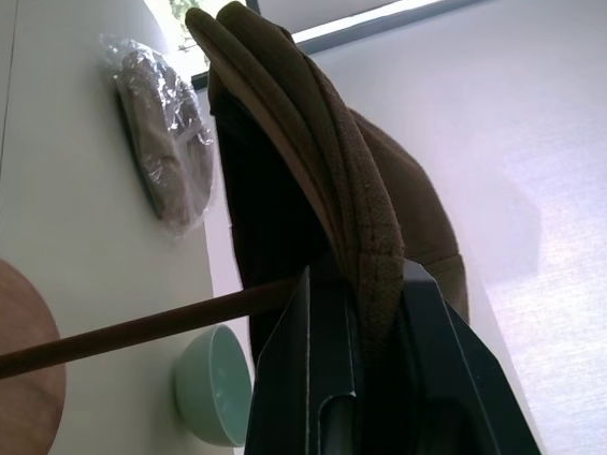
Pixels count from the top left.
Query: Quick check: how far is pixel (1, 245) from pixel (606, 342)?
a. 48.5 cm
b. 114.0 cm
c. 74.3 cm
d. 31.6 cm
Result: c
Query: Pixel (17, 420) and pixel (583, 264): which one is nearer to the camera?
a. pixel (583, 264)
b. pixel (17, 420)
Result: b
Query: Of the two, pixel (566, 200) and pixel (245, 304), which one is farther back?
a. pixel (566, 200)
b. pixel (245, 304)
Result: a
